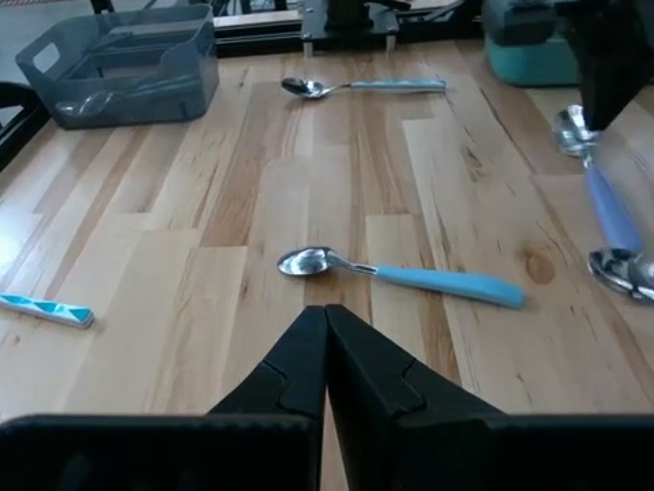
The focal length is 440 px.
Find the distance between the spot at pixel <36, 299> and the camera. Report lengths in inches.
12 inches.
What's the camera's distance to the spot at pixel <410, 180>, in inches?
15 inches from the camera.
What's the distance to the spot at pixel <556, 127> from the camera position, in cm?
Depth: 42 centimeters.
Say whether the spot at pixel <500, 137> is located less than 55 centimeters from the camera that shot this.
yes
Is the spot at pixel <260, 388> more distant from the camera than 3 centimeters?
yes
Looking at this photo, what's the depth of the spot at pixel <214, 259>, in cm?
I'd say 32 centimeters.
